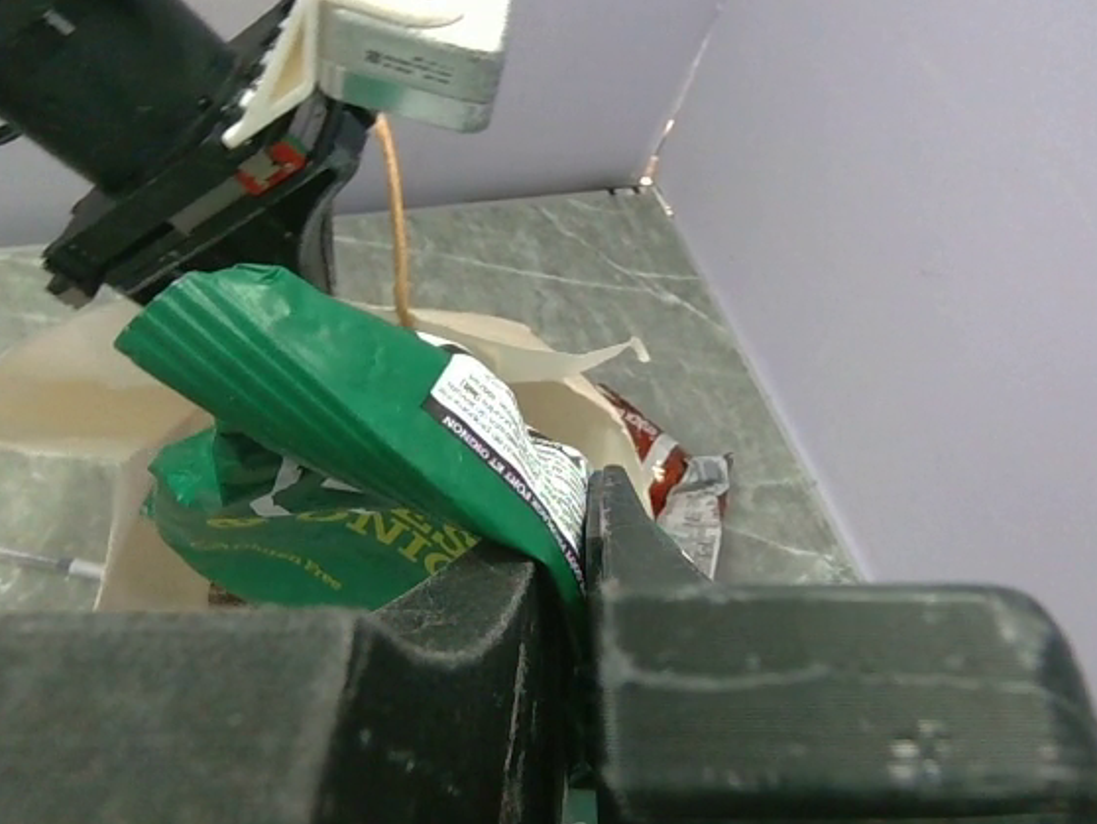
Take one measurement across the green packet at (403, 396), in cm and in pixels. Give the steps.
Physical size: about 2.1 cm
Edge pixels: (350, 485), (436, 342)
Apparent size = sqrt((436 - 350)^2 + (485 - 342)^2) = 167 px
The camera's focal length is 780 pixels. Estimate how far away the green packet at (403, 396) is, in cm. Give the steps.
Distance from the camera = focal length * physical size / apparent size = 780 * 2.1 / 167 = 9.8 cm
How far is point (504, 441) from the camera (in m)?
0.102
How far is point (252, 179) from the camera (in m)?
0.208
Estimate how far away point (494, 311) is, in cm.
68.1
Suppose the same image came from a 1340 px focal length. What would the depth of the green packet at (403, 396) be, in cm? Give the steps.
Distance from the camera = focal length * physical size / apparent size = 1340 * 2.1 / 167 = 16.9 cm
